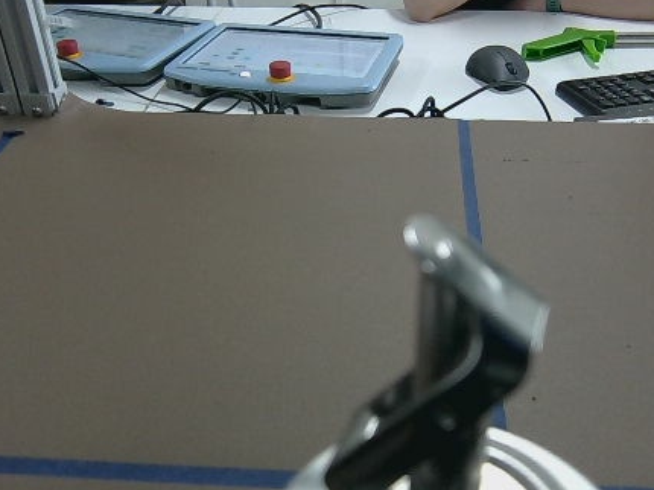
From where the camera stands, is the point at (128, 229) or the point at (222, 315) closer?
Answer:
The point at (222, 315)
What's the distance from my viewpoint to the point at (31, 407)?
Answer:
0.370 m
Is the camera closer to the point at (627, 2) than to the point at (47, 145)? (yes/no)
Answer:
No
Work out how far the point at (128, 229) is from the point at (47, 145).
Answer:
0.166 m
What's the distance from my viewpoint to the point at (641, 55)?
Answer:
1.031 m
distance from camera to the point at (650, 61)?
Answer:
1.013 m
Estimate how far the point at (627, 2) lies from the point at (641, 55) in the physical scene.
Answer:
0.177 m
